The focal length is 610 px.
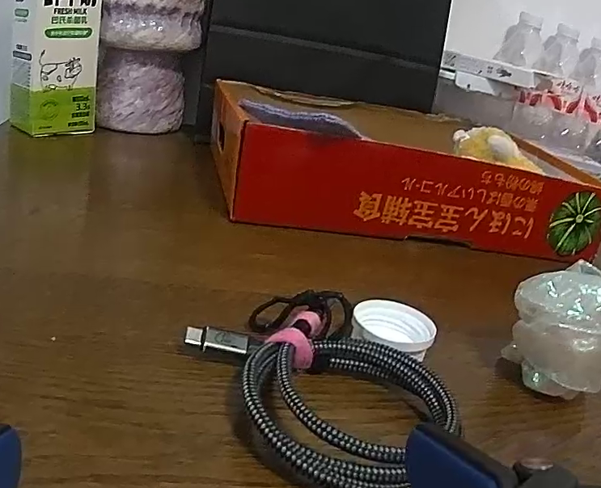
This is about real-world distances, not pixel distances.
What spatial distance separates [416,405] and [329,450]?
0.179 feet

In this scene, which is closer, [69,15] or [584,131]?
[69,15]

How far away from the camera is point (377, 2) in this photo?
62.1cm

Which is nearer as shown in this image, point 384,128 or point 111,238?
point 111,238

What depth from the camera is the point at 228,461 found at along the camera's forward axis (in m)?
0.203

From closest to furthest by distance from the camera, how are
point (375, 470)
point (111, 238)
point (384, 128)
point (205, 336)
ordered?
1. point (375, 470)
2. point (205, 336)
3. point (111, 238)
4. point (384, 128)

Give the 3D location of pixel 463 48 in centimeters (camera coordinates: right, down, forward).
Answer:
(22.6, -26.4, 76.8)

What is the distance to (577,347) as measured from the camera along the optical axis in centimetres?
26.3

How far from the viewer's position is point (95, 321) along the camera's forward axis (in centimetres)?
27.1

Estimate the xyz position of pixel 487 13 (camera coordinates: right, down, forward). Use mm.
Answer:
(260, -312, 753)

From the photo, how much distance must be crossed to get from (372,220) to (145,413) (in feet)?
0.864

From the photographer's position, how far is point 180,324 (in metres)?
0.284

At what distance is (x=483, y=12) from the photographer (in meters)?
0.752

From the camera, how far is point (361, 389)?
0.260 meters

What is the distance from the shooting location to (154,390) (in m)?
0.232

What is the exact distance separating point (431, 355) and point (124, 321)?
0.509 ft

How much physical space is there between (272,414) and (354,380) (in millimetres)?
50

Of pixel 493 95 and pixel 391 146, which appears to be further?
pixel 493 95

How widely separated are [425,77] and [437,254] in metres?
0.289

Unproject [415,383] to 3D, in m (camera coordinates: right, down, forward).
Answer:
(0.050, 0.059, 0.252)

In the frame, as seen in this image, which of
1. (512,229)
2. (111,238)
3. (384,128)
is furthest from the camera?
(384,128)

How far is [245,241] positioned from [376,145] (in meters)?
0.114

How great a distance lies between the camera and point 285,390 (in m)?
0.217
